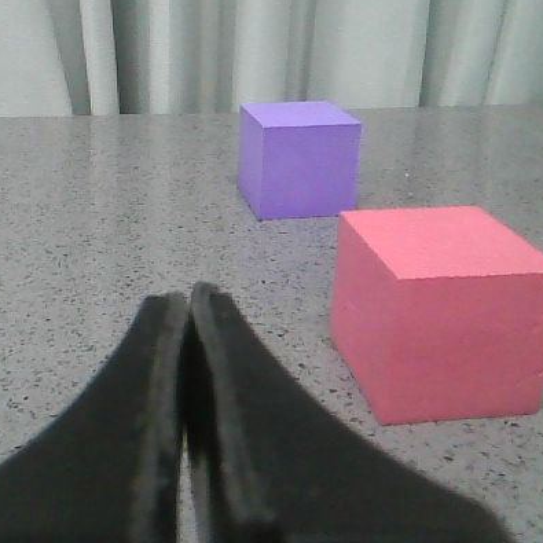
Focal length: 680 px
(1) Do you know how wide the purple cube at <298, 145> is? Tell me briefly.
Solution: Looks like 0.077 metres.
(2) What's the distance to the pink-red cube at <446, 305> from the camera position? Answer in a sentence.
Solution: The depth is 0.233 metres.
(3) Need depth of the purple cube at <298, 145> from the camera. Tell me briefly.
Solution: About 0.404 metres from the camera.
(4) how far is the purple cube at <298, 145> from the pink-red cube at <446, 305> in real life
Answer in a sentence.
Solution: I'd say 0.185 metres.
